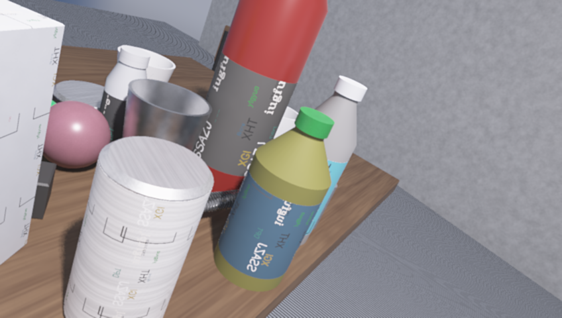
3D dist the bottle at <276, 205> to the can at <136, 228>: 122 millimetres
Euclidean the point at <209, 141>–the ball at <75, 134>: 128 millimetres
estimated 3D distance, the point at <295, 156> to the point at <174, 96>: 183 millimetres
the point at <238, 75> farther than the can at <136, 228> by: 177 millimetres
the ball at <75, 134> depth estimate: 356 millimetres
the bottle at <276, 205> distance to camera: 305 millimetres
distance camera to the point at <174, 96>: 417 millimetres
